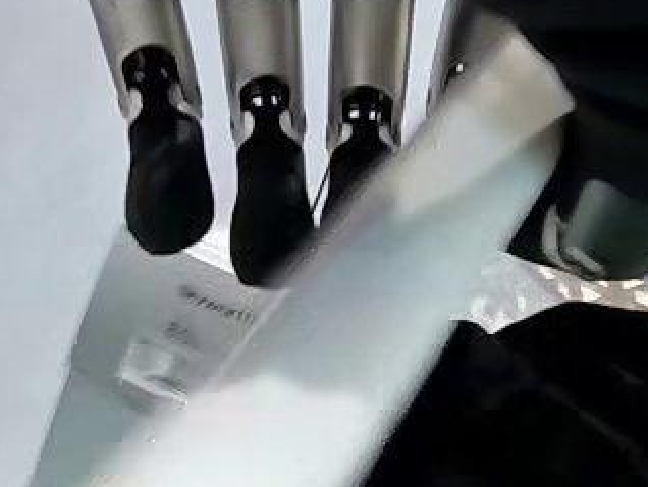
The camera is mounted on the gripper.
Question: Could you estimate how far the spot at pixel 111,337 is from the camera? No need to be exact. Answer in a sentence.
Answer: The depth of the spot at pixel 111,337 is 46 cm.

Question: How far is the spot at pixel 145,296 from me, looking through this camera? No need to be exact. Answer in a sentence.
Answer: The distance from the camera to the spot at pixel 145,296 is 46 cm.

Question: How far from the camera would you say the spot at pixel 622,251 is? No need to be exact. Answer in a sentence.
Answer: The spot at pixel 622,251 lies at roughly 11 cm from the camera.

